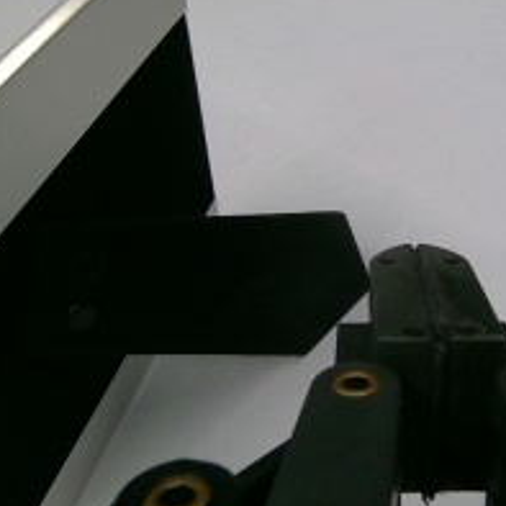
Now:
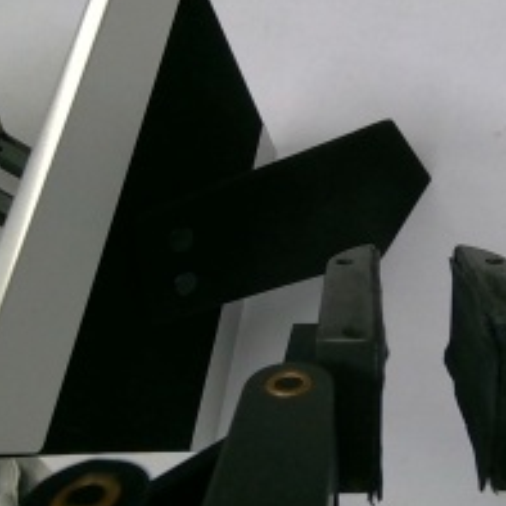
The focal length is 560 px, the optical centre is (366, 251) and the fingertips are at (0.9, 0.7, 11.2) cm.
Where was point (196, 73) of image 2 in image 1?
[158, 113]
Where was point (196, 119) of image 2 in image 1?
[143, 156]
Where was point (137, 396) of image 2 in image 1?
out of view
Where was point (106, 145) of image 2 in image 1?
[35, 132]
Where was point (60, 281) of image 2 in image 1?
out of view
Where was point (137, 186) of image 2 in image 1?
[57, 192]
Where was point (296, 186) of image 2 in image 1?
[233, 249]
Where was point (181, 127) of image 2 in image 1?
[124, 155]
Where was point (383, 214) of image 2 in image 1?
[316, 307]
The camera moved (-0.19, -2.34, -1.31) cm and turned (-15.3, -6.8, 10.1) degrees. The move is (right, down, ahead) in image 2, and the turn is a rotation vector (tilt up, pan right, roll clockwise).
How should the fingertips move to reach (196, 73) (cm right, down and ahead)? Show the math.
Same point in image 1: (158, 113)
Lens distortion: small
Without the rotation = (158, 113) rotated by (15.3, 6.8, -10.1) degrees = (179, -14)
Shift in y = -14 - 73 = -87 px
Pixels from centre = -14 - 251 = -265 px
Depth = (focal length * move down - pixels from centre * move ahead) / shift = (560 * (-2.34) - (-265) * (-1.31)) / (-87) = (-1310.4 - 347.15) / (-87) = -1657.55 / (-87) = 19.1 cm
Right of the camera = (x - centre x) * depth / focal length = (196 - 366) * 19.1 / 560 = -5.8 cm
Down from the camera = (y - centre y) * depth / focal length = (73 - 251) * 19.1 / 560 = -6.1 cm
Offset = (right, down, depth) - fingertips = (-5.8, -6.1, 19.1) - (0.9, 0.7, 11.2) = (-6.7, -6.8, 7.9) cm
If I closed now, would that point be between the fingertips? no
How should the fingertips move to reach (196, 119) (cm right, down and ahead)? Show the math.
Same point in image 1: (143, 156)
Lens distortion: small
Without the rotation = (143, 156) rotated by (15.3, 6.8, -10.1) degrees = (177, 37)
Shift in y = 37 - 119 = -82 px
Pixels from centre = 37 - 251 = -214 px
Depth = (focal length * move down - pixels from centre * move ahead) / shift = (560 * (-2.34) - (-214) * (-1.31)) / (-82) = (-1310.4 - 280.34) / (-82) = -1590.74 / (-82) = 19.4 cm
Right of the camera = (x - centre x) * depth / focal length = (196 - 366) * 19.4 / 560 = -5.9 cm
Down from the camera = (y - centre y) * depth / focal length = (119 - 251) * 19.4 / 560 = -4.6 cm
Offset = (right, down, depth) - fingertips = (-5.9, -4.6, 19.4) - (0.9, 0.7, 11.2) = (-6.8, -5.3, 8.2) cm
If I closed now, would that point be between the fingertips? no
